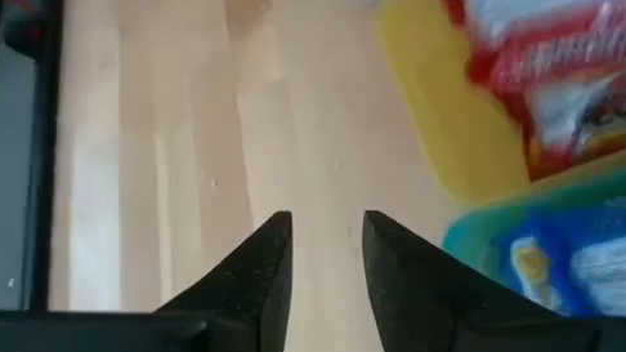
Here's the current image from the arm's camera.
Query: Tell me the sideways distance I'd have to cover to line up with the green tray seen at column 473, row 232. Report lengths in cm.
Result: 7.4 centimeters to the right
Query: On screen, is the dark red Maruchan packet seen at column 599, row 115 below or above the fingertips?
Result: above
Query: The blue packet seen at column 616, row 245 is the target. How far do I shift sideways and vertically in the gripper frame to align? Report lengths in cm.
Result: 11.5 centimeters to the right and 3.1 centimeters down
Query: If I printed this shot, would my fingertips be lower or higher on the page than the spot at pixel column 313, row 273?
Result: higher
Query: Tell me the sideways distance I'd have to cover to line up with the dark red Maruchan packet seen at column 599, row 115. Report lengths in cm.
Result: 11.4 centimeters to the right
